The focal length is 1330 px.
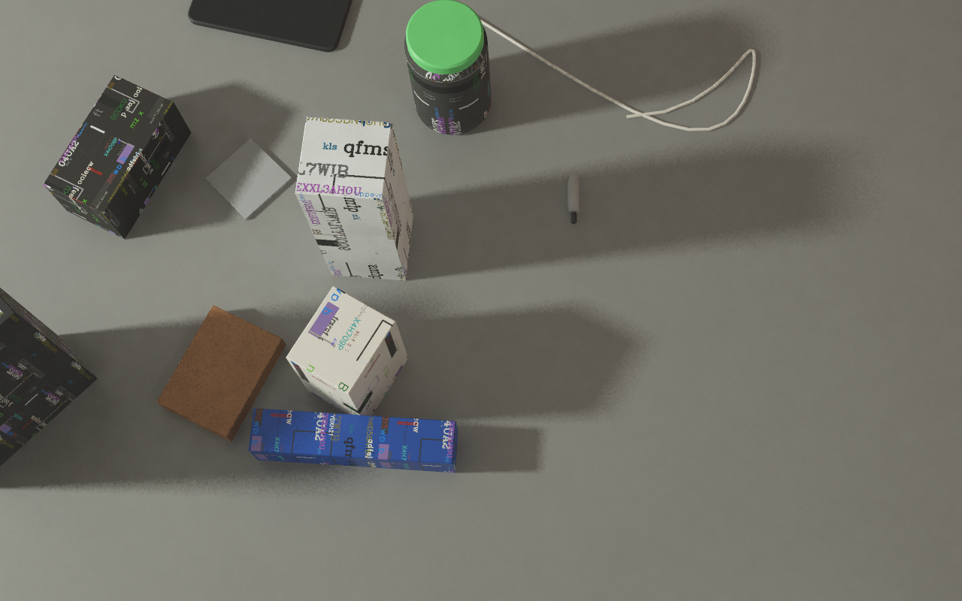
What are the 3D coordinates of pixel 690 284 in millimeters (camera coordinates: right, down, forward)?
(200, -15, 1270)

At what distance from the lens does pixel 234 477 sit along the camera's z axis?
1.23m

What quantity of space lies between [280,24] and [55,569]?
1.899 ft

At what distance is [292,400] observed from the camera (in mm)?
1250

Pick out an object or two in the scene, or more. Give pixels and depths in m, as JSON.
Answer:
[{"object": "box", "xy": [119, 156], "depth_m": 1.258}]

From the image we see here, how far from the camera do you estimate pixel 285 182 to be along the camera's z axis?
1.31m

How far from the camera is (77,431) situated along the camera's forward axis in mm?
1248

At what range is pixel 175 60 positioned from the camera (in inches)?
53.74

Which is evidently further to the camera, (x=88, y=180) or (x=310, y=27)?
(x=310, y=27)

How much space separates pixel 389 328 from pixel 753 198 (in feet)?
1.30

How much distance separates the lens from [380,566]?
119.9 centimetres

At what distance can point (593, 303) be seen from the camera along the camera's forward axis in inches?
49.91

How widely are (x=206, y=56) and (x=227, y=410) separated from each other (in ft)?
1.25

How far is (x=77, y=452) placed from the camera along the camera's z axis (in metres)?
1.24

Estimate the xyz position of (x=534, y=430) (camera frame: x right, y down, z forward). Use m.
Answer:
(0.050, 0.120, 1.232)

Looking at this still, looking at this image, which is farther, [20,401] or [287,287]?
[287,287]

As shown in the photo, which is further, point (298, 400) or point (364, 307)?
point (298, 400)

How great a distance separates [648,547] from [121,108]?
64.4cm
